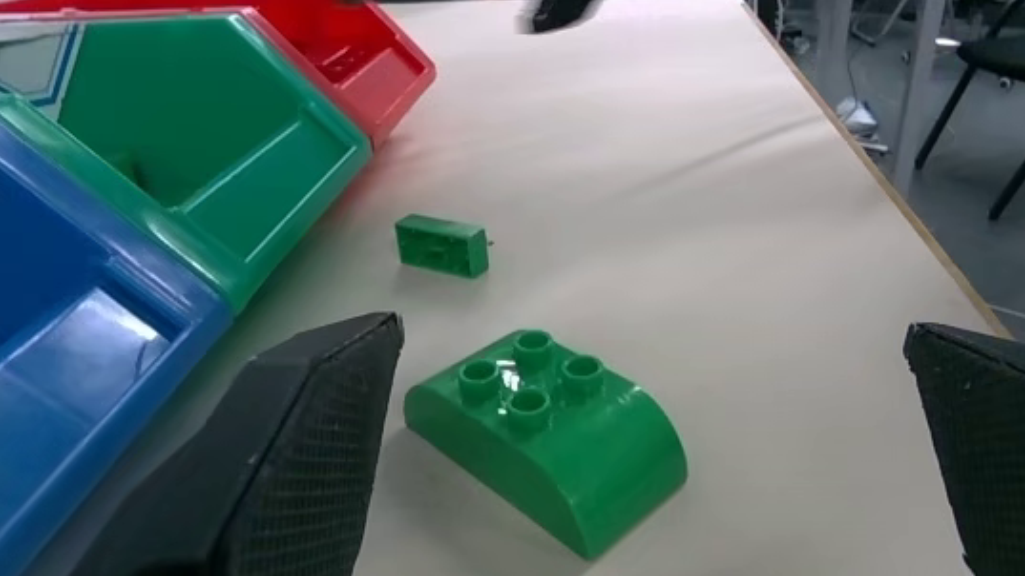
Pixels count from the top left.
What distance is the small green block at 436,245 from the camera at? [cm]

approximately 25.6 cm

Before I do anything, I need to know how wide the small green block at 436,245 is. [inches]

approximately 0.7 in

